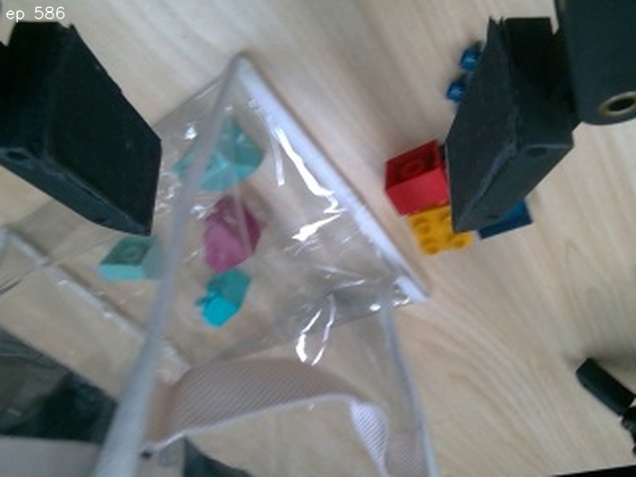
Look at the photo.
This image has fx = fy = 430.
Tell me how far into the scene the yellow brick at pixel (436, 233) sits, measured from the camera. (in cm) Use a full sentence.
Looking through the camera, the yellow brick at pixel (436, 233) is about 25.0 centimetres away.
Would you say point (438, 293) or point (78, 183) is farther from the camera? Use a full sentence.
Ranking point (438, 293) and point (78, 183) by depth, the farther comes out as point (438, 293).
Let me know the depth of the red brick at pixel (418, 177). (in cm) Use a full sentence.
From where the picture was taken, the red brick at pixel (418, 177) is about 21.7 centimetres away.
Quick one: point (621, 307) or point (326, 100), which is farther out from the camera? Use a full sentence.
Of point (326, 100) and point (621, 307), the one sitting further away is point (621, 307).
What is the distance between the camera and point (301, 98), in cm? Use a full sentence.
Measured from the camera, point (301, 98) is 23.2 centimetres away.
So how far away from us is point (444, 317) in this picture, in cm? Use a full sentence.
Point (444, 317) has a depth from the camera of 32.3 centimetres.
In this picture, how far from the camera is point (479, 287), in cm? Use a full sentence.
From the look of it, point (479, 287) is 29.8 centimetres from the camera.
